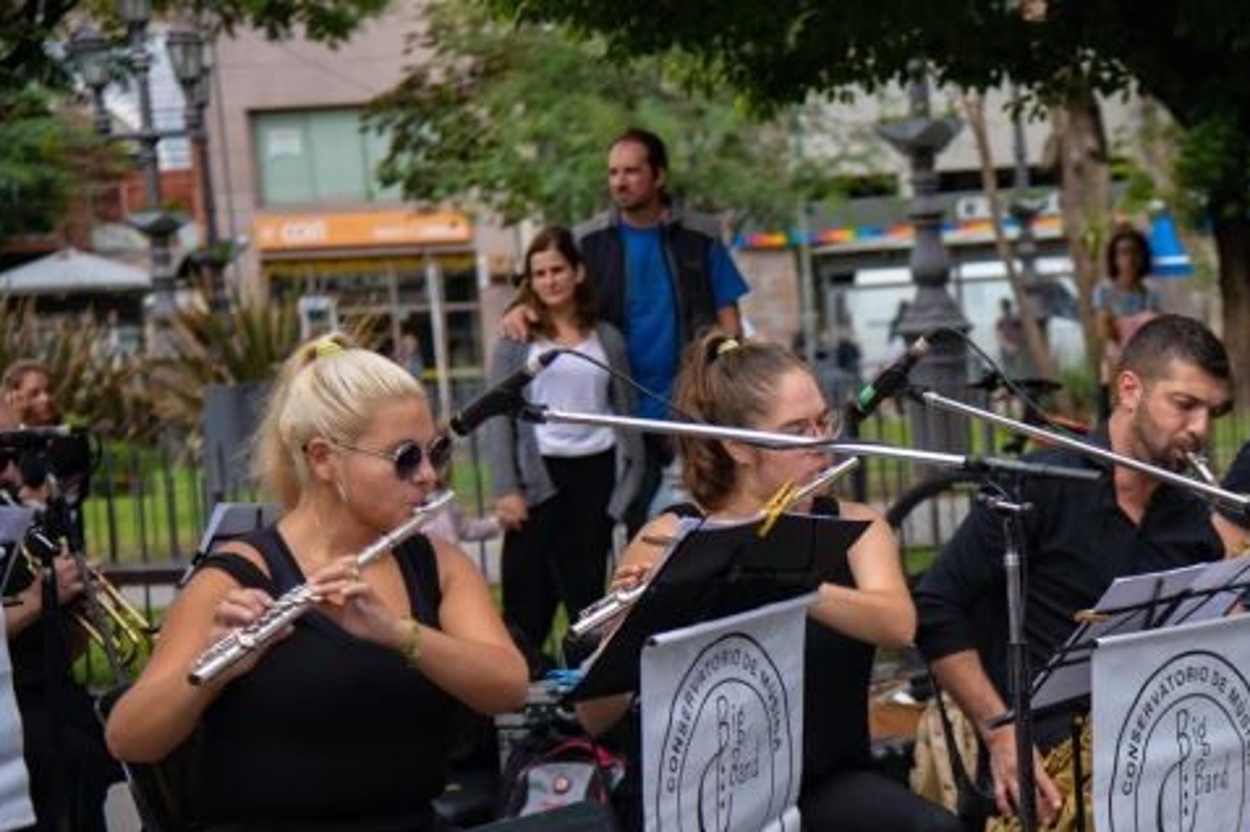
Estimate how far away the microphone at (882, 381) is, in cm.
498.8
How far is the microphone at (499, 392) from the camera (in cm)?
466.8
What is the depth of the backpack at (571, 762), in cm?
761.3
